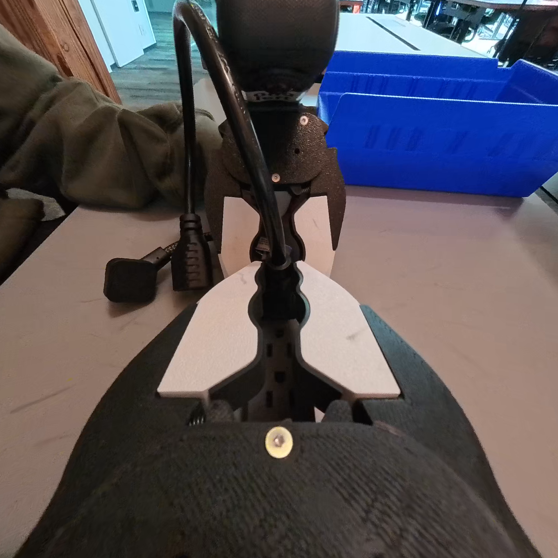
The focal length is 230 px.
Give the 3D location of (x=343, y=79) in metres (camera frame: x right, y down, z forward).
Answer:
(0.104, -0.322, 0.378)

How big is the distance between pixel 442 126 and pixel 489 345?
0.727 ft

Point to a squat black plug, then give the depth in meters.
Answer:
(128,279), 0.180 meters

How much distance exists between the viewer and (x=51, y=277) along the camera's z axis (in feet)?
0.698

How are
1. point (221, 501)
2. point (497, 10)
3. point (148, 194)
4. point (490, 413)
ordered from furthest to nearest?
point (497, 10), point (148, 194), point (490, 413), point (221, 501)

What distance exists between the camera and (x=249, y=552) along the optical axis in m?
0.037

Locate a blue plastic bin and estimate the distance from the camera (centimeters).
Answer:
[438, 141], 26.0 centimeters

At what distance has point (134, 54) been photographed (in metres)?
3.561

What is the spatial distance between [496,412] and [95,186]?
0.415m

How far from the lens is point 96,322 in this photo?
187 mm

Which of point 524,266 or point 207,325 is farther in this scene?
point 524,266

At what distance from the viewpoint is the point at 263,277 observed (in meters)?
0.123

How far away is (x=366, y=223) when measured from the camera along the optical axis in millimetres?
271

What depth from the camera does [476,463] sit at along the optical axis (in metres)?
0.050

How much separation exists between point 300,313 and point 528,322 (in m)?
0.224

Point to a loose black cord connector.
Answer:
(191,265)

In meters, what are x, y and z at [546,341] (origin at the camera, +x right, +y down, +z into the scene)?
(0.215, 0.050, 0.188)

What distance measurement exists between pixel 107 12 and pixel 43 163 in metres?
4.663

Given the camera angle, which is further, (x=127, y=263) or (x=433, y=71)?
(x=433, y=71)

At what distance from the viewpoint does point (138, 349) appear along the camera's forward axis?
0.175m
